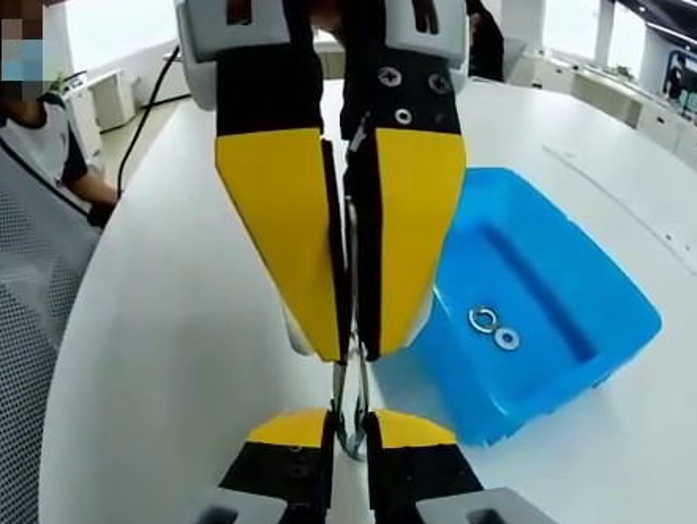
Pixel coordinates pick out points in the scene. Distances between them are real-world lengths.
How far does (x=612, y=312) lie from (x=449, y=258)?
119 millimetres

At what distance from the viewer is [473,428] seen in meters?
0.124

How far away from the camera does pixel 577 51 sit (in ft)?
11.018

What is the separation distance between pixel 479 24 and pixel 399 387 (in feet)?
7.532

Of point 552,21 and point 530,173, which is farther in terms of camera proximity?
point 552,21

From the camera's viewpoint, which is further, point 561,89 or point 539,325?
point 561,89

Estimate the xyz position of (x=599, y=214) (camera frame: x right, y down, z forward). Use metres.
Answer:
(0.273, -0.051, 0.287)

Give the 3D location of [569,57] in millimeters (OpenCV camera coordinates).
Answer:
(3230, -2999, 3420)

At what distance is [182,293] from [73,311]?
100mm

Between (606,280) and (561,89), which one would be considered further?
(561,89)

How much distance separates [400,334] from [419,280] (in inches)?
0.48

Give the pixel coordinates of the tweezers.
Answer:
(350,409)

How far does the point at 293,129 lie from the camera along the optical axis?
60 mm

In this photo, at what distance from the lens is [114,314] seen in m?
0.190

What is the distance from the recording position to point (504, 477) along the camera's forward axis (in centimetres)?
11.9

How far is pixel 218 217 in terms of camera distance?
274 millimetres

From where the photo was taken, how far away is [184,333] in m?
0.183

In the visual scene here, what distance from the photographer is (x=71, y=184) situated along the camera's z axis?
63.5cm
